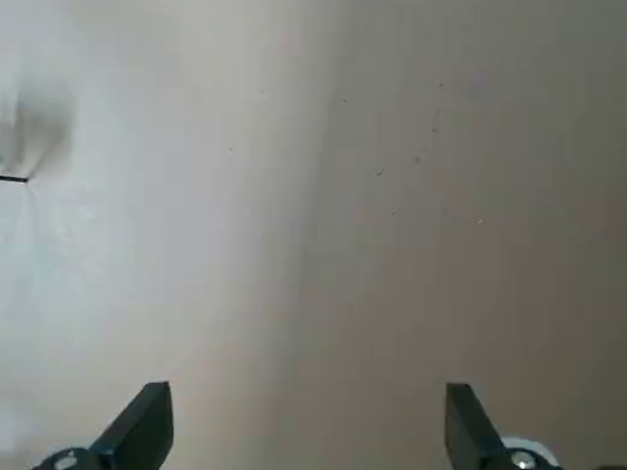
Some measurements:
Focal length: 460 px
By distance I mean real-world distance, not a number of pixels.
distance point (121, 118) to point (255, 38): 0.197 m
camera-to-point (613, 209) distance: 0.580 m
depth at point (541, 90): 0.561 m
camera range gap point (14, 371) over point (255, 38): 0.088 m
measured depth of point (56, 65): 0.586 m
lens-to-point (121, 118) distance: 0.593 m
